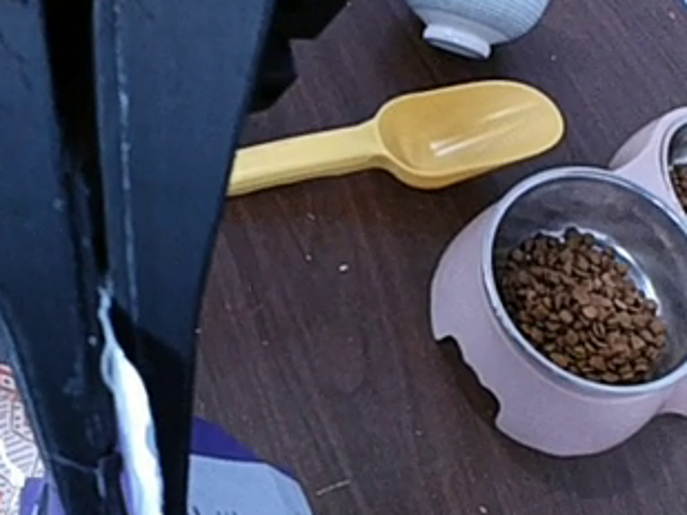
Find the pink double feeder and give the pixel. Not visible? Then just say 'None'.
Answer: (603, 402)
